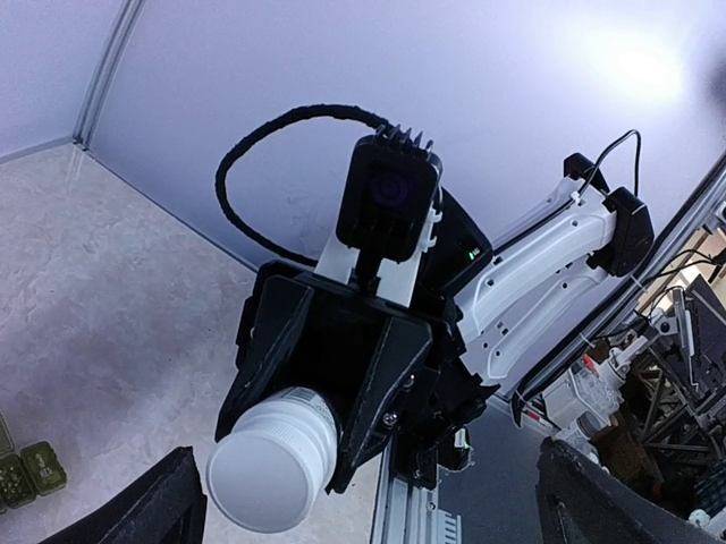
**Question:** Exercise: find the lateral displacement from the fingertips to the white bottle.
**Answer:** 2.4 cm to the left

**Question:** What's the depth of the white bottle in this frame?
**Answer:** Approximately 8.6 cm

